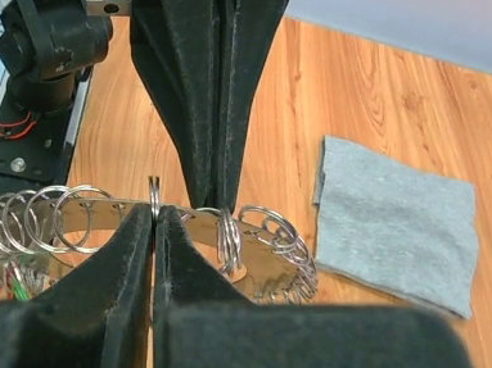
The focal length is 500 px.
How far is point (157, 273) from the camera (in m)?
0.094
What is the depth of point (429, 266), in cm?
51.4
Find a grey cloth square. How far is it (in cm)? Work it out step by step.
Pixel: (396, 228)
Opposite edges: (315, 198), (477, 254)
Apparent size = √((477 - 315)² + (254 - 198)²) = 171 px
Actual size ≈ 18.7 cm
Distance = focal length · actual size / apparent size = 500 · 18.7 / 171 = 54.7 cm
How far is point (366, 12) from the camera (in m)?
0.766
